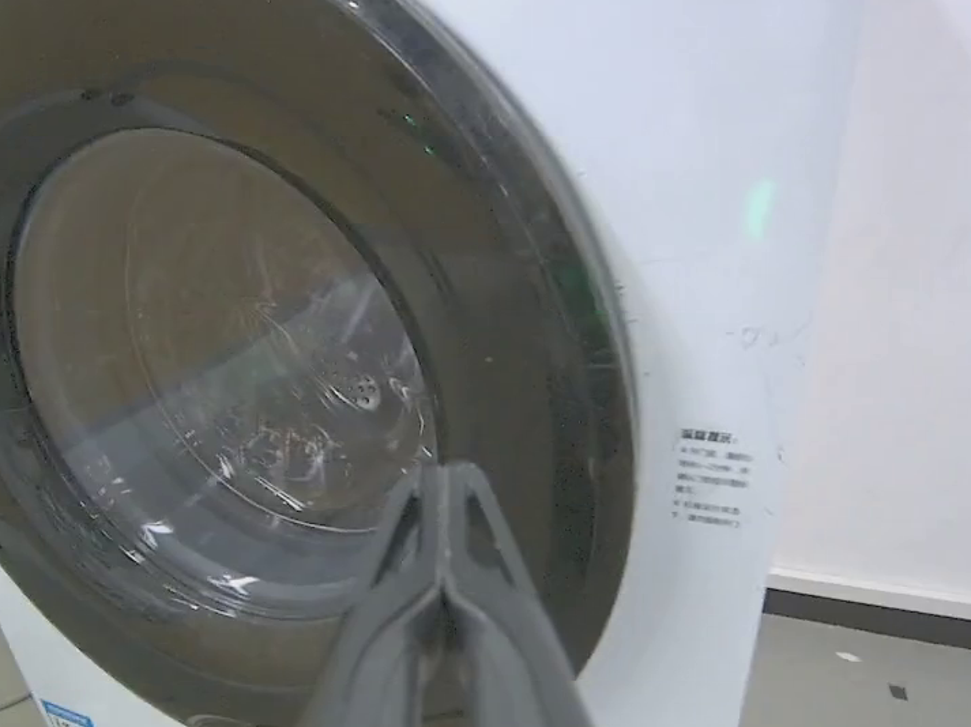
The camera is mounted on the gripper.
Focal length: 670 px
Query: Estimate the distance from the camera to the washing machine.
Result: 10.6 in
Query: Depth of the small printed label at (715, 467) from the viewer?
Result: 11.4 in
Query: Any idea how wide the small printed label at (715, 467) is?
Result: 1.2 in
